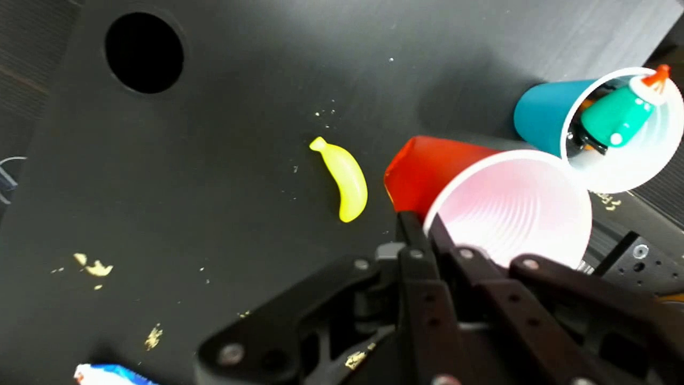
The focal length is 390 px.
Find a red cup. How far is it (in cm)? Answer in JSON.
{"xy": [435, 169], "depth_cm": 17.7}
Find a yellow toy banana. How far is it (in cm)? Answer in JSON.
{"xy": [347, 178], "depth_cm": 40.4}
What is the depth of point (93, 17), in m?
0.353
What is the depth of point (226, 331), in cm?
9.2
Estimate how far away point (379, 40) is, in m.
0.383
